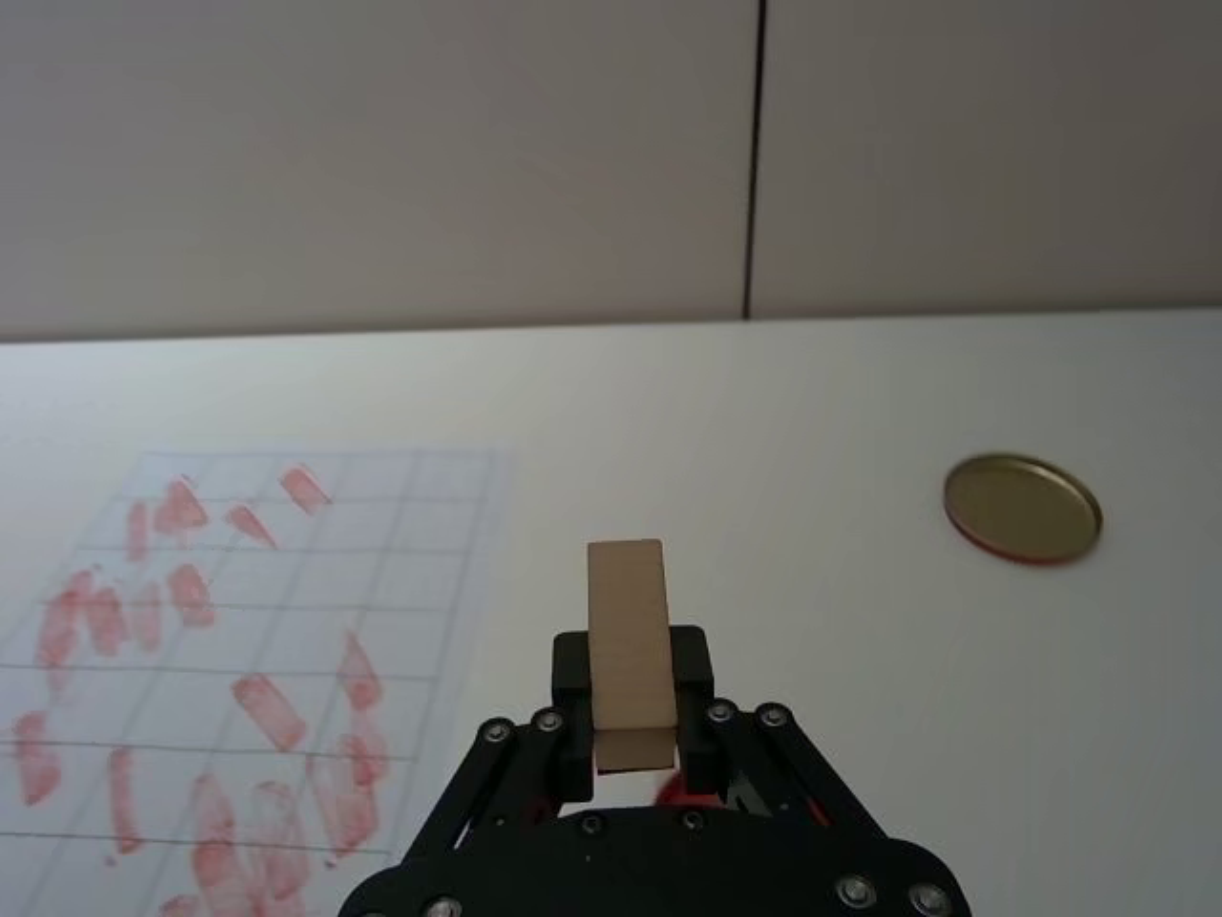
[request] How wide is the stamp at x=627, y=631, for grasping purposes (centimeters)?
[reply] 1.7 centimeters.
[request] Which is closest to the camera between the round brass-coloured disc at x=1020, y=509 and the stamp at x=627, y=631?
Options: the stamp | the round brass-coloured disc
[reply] the stamp
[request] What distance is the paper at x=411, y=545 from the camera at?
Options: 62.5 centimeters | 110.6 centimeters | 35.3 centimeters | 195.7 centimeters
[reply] 35.3 centimeters
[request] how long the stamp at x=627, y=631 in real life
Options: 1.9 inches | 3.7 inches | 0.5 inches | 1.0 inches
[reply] 1.9 inches
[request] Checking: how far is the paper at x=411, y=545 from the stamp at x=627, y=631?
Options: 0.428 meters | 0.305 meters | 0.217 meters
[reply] 0.217 meters
